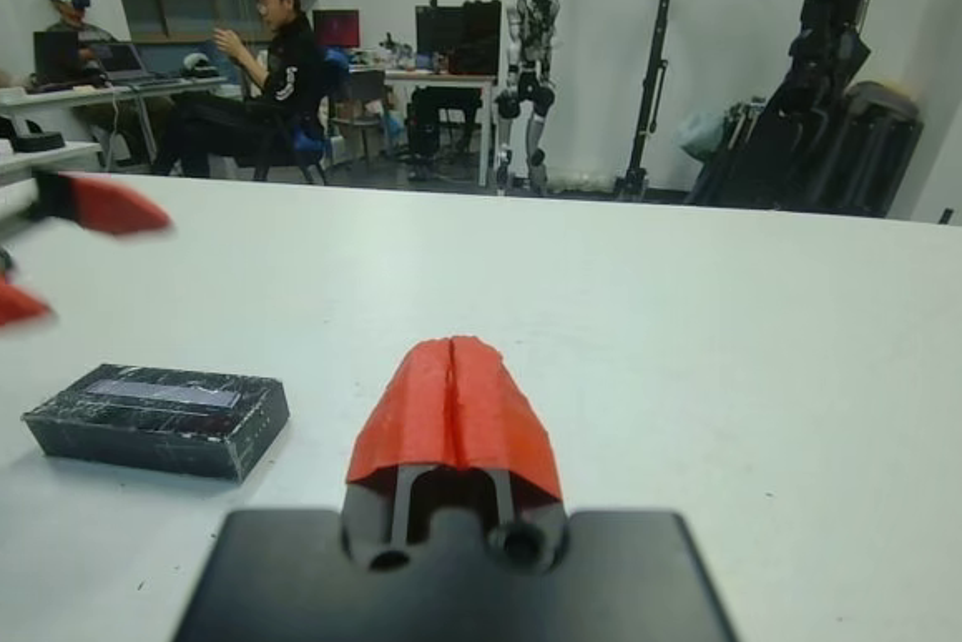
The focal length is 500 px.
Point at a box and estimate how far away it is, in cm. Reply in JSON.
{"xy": [148, 418], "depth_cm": 24.3}
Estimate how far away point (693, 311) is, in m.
0.392
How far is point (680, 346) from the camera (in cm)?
34.9
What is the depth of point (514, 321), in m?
0.379
